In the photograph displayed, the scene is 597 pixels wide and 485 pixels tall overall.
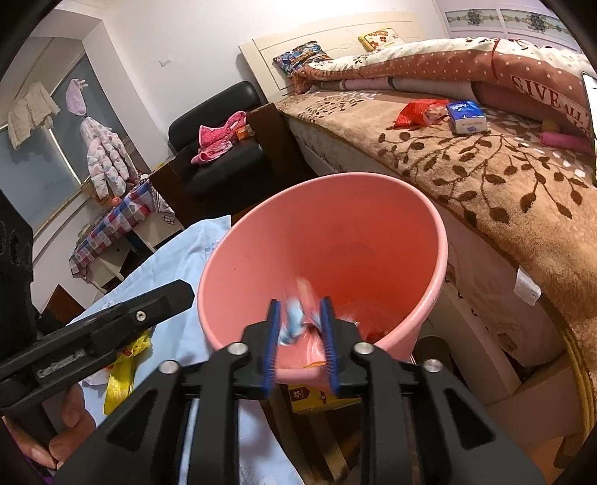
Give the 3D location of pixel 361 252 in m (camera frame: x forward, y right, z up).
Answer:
(0.291, 0.080, -0.008)

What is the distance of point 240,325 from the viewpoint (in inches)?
8.33

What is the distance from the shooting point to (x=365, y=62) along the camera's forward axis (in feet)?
1.897

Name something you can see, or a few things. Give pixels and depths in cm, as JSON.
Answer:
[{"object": "pink bucket", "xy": [335, 223], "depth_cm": 28.5}, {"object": "blue tissue pack", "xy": [466, 117], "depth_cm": 22.3}, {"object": "red wrapper", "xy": [417, 111], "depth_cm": 29.4}]

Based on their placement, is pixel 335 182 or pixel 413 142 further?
pixel 413 142

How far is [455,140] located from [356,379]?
1.073ft

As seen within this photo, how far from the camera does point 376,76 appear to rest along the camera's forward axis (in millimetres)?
578

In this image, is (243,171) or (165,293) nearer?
(165,293)

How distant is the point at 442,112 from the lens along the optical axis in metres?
0.283

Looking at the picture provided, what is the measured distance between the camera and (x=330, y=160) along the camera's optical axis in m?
0.751

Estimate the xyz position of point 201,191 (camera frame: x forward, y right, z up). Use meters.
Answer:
(1.302, -0.607, 0.338)

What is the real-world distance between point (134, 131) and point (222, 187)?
45.62 inches

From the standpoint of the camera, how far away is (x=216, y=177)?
50.45 inches

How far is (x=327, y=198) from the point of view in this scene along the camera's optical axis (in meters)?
0.270

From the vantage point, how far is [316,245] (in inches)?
11.98

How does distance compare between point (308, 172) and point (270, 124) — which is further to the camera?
point (308, 172)

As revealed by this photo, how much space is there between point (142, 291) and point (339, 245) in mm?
327

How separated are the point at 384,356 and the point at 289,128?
135.2 cm
